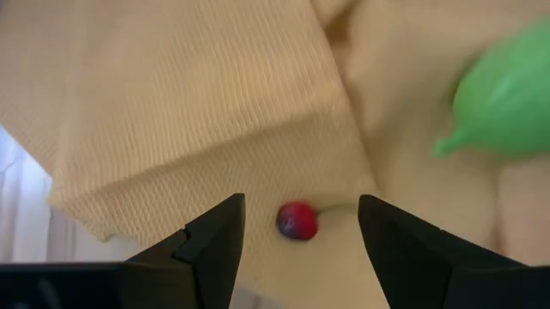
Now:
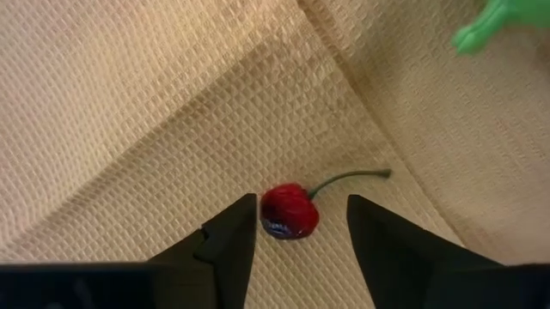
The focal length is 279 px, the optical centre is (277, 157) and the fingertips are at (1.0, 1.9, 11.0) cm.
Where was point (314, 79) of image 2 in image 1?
[342, 140]
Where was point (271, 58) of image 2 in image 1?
[320, 121]
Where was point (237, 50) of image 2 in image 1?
[300, 109]
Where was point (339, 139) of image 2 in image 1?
[347, 180]
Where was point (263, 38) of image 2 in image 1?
[318, 107]
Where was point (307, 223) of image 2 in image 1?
[310, 230]
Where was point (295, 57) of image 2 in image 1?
[335, 124]
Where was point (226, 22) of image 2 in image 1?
[298, 91]
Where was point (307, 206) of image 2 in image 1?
[313, 219]
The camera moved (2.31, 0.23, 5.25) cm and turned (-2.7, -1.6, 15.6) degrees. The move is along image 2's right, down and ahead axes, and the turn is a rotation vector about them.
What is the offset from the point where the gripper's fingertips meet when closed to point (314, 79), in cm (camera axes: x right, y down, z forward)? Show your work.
In image 1: (342, 140)
Lens distortion: small
Without the rotation = (342, 140) rotated by (2.7, 1.6, -15.6) degrees = (342, 109)
Disparity in y = 109 - 79 = 30 px
Pixels from centre = 109 - 157 = -48 px
Depth = (focal length · move down - pixels from centre · move ahead) / disparity = (279 · 0.23 - (-48) · 5.25) / 30 = (64.17 - (-252)) / 30 = 316.17 / 30 = 10.5 cm
Right of the camera = (x - centre x) · depth / focal length = (314 - 277) · 10.5 / 279 = 1.4 cm
Down from the camera = (y - centre y) · depth / focal length = (79 - 157) · 10.5 / 279 = -2.9 cm
Offset = (right, down, depth) - fingertips = (1.4, -2.9, 10.5) - (1.0, 1.9, 11.0) = (0.4, -4.8, -0.5) cm
Between the fingers? no
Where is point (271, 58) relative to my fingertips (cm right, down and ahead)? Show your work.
In image 1: (320, 121)
Lens distortion: small
Without the rotation = (320, 121) rotated by (2.7, 1.6, -15.6) degrees = (315, 96)
Disparity in x = 315 - 271 = 44 px
Pixels from centre = 315 - 277 = 38 px
Depth = (focal length · move right - pixels from centre · move ahead) / disparity = (279 · 2.31 - 38 · 5.25) / 44 = (644.49 - 199.5) / 44 = 444.99 / 44 = 10.1 cm
Right of the camera = (x - centre x) · depth / focal length = (271 - 277) · 10.1 / 279 = -0.2 cm
Down from the camera = (y - centre y) · depth / focal length = (58 - 157) · 10.1 / 279 = -3.6 cm
Offset = (right, down, depth) - fingertips = (-0.2, -3.6, 10.1) - (1.0, 1.9, 11.0) = (-1.2, -5.5, -0.9) cm
Between the fingers? no
